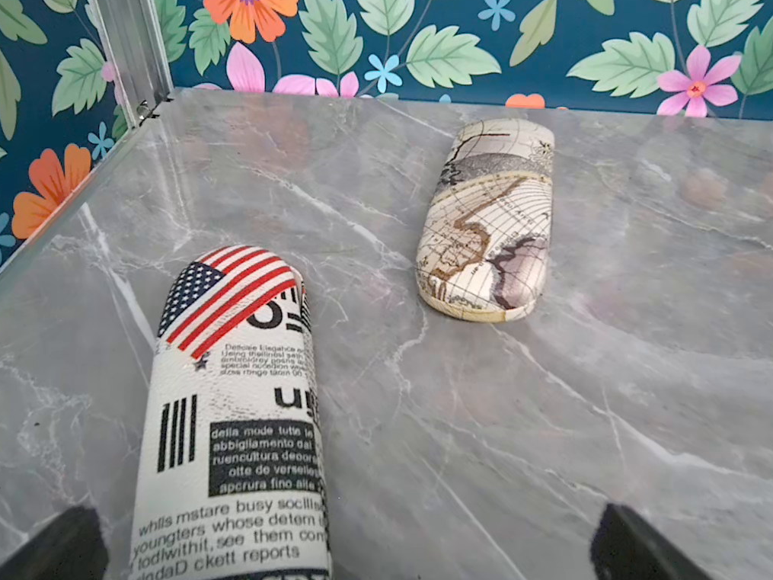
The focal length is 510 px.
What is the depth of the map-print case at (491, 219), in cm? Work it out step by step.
Real span ≈ 5.8 cm
Opposite edges: (428, 214), (550, 224)
Span in pixels = √((550 - 428)² + (224 - 214)²) = 122 px
Distance from the camera = focal length · real span / span in pixels = 510 · 5.8 / 122 = 24.2 cm
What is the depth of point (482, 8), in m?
0.396
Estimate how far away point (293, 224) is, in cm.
31.9
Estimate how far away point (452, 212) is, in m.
0.253
